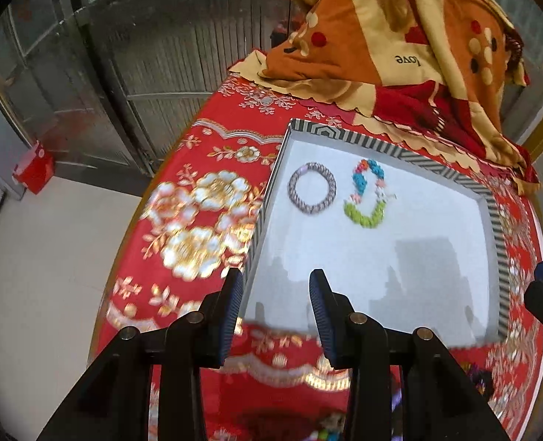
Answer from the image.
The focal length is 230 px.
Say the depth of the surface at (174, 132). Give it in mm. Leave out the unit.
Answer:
930
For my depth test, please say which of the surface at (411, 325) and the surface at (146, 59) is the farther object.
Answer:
surface at (146, 59)
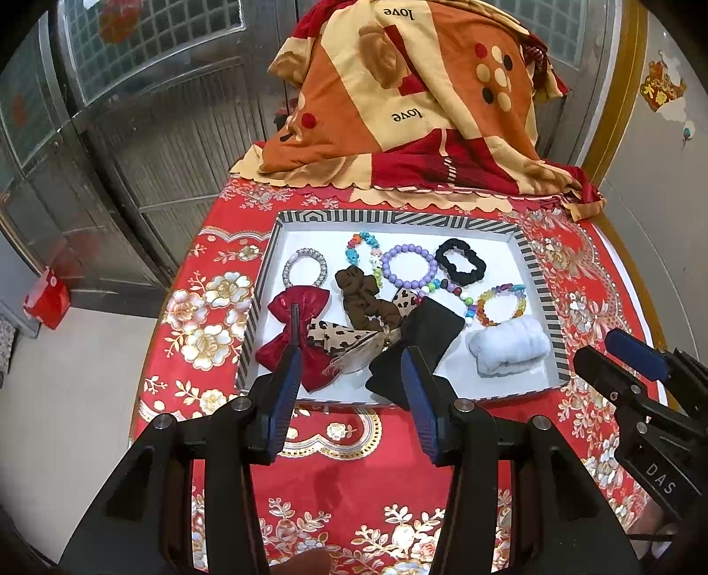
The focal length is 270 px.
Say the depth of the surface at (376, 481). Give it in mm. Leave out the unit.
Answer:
199
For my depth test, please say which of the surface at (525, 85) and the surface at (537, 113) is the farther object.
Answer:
surface at (537, 113)
